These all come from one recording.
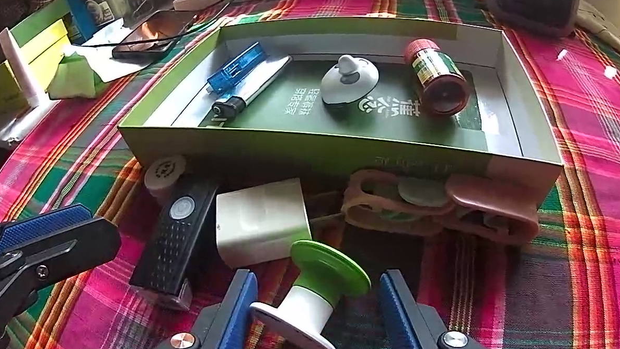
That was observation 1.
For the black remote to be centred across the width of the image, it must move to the right.
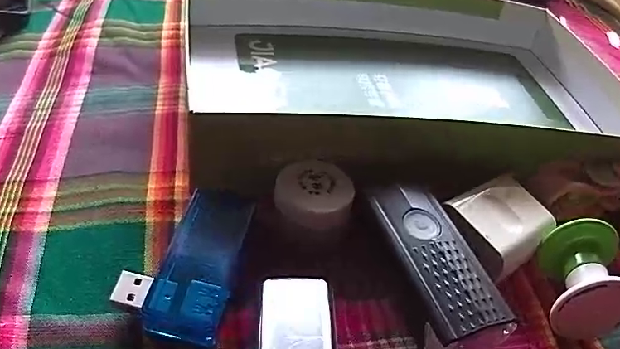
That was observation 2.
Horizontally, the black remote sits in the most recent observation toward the right.
